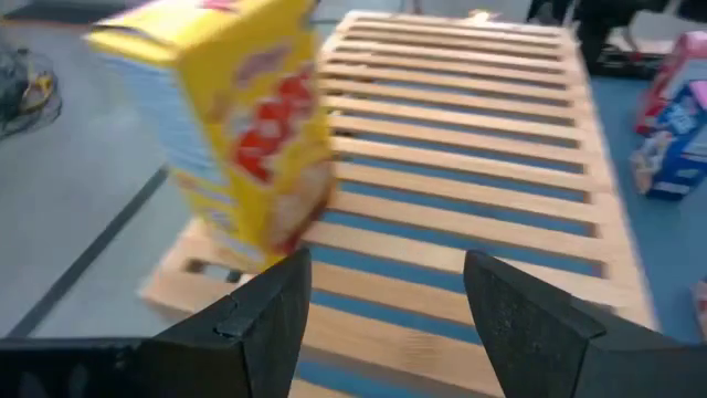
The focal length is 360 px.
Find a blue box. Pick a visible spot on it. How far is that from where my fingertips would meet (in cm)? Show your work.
Where the fingertips would meet: at (389, 265), depth ~ 11.0 cm
Blue box: at (668, 160), depth ~ 40.3 cm
Forward = object depth - fingertip depth = 40.3 - 11.0 = 29.3 cm
Right of the fingertips ~ 34.5 cm
Down from the fingertips ~ -6.6 cm
Straight-line distance = sqrt(forward**2 + right**2 + down**2) = sqrt(29.3**2 + 34.5**2 + (-6.6)**2) = 45.7 cm
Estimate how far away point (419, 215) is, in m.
0.22
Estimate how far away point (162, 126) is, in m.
0.13
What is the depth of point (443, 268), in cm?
19.2
